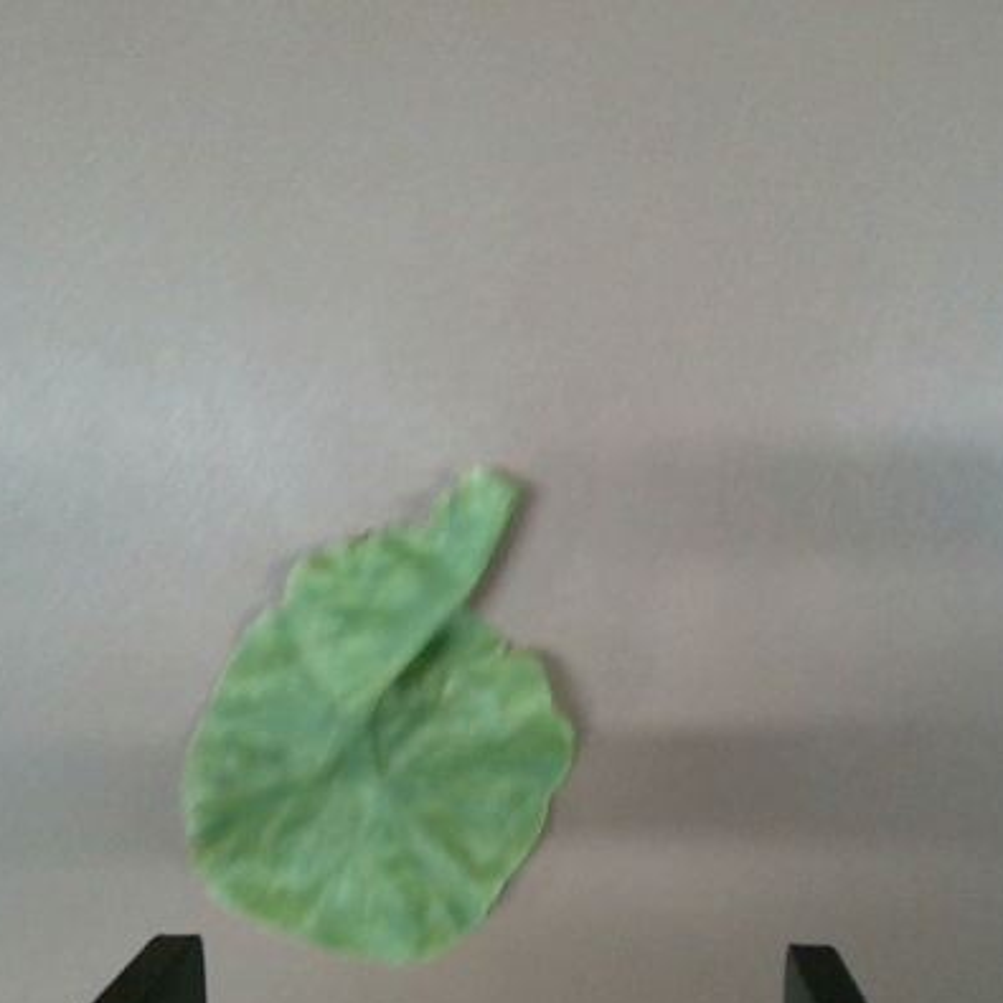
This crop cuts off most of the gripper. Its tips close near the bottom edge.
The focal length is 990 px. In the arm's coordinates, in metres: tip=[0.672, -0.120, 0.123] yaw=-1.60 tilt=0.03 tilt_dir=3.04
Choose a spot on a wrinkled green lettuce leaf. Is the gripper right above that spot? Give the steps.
Wrinkled green lettuce leaf: pixel (379, 760)
Spot straight below the gripper: (525, 783)
Gap right in the image: about -0.042 m
Gap up in the image: about 0.007 m
Image right, in the arm's axes = (cos(yaw), sin(yaw)) = (cos(-1.60), sin(-1.60)) = (-0.029, -1.000)
Image up, in the arm's axes = (-sin(yaw), cos(yaw)) = (1.000, -0.029)
Move = gap right * image right + gap up * image up = -0.042 * (-0.029, -1.000) + 0.007 * (1.000, -0.029) = (0.008, 0.042) m
Target = tip + move = (0.672, -0.120) + (0.008, 0.042) = (0.680, -0.078) m
Distance to move = sqrt(0.008^2 + 0.042^2) = 0.043 m
Lined up (within 0.02 m)? 0.043 >= 0.02, so no
